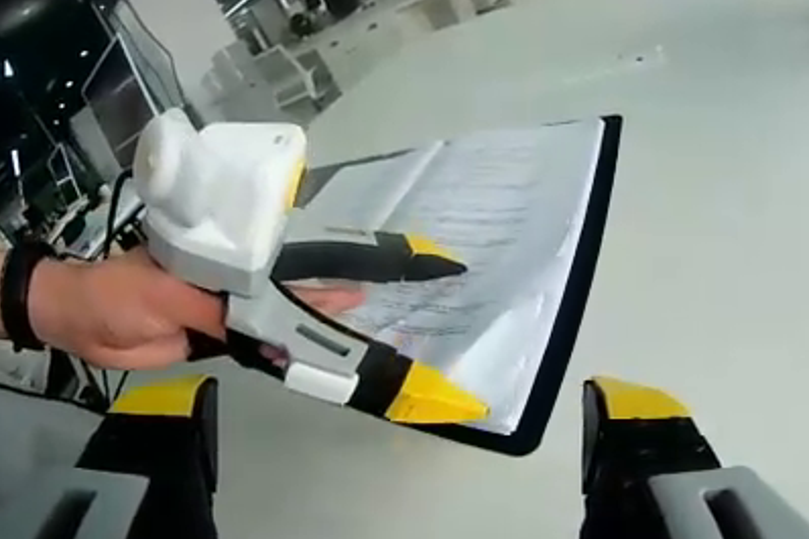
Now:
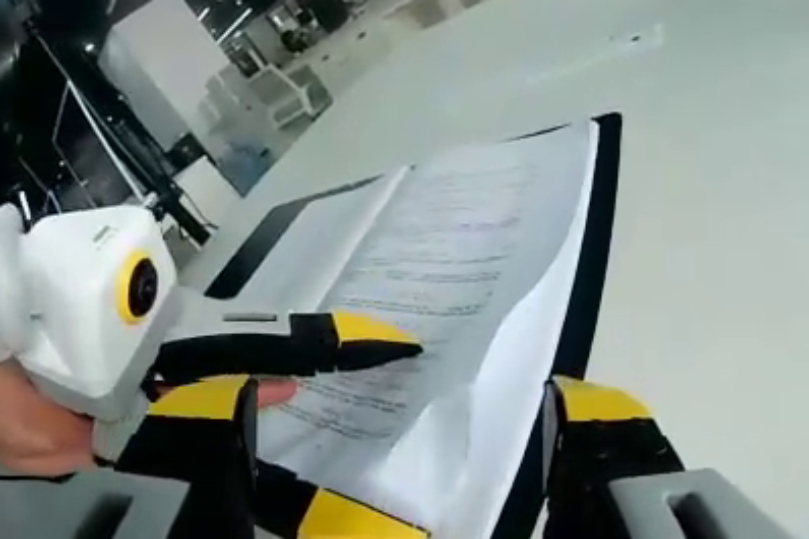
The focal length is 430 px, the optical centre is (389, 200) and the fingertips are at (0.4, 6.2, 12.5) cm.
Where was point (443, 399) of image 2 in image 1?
[489, 303]
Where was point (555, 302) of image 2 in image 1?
[569, 241]
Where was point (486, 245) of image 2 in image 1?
[514, 199]
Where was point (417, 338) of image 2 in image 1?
[464, 261]
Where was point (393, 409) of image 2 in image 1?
[446, 312]
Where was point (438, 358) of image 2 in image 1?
[480, 276]
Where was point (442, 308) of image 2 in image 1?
[481, 241]
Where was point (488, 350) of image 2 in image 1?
[520, 272]
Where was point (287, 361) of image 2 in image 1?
[367, 268]
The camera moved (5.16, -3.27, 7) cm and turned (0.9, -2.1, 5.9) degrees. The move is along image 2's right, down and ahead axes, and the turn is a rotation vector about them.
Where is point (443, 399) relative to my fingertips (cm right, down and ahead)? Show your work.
Same point in image 1: (489, 303)
Lens distortion: too large to triangulate
Estimated depth ~ 17.9 cm
Right of the camera ~ 2.4 cm
Down from the camera ~ 9.0 cm
From the fingertips = (right, down, depth) - fingertips = (2.4, 9.0, 17.9) - (0.4, 6.2, 12.5) = (2.0, 2.8, 5.4) cm
Between the fingers? no
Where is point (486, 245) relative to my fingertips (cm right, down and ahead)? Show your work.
Same point in image 1: (514, 199)
Lens distortion: small
Without the rotation = (514, 199) rotated by (-0.9, 2.1, -5.9) degrees = (531, 192)
Disparity in y = 192 - 245 = -53 px
Pixels from centre = 192 - 200 = -8 px
Depth = (focal length * move down - pixels from centre * move ahead) / disparity = (430 * (-3.27) - (-8) * 7) / (-53) = (-1406.1 - (-56)) / (-53) = -1350.1 / (-53) = 25.5 cm
Right of the camera ~ 5.9 cm
Down from the camera ~ 2.7 cm
From the fingertips = (right, down, depth) - fingertips = (5.9, 2.7, 25.5) - (0.4, 6.2, 12.5) = (5.5, -3.5, 13.0) cm
Between the fingers? no
